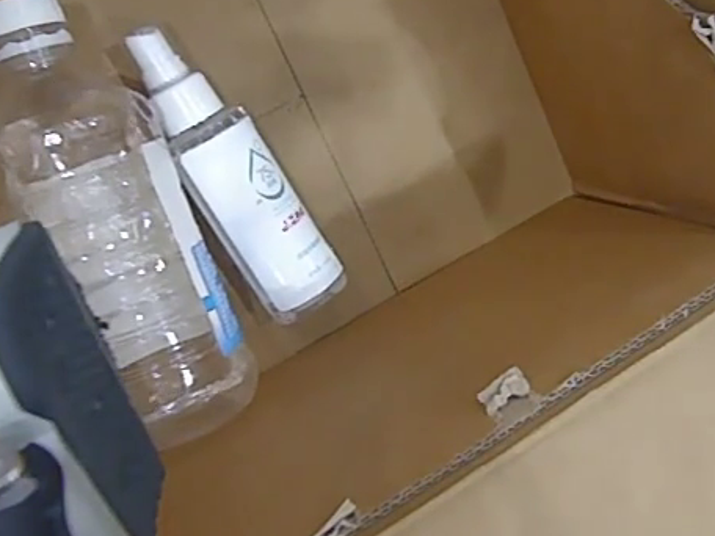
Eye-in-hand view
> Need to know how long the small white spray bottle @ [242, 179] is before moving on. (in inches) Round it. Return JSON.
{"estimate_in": 5}
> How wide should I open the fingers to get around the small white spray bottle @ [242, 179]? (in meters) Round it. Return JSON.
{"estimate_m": 0.04}
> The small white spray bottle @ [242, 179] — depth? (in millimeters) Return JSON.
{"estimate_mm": 316}
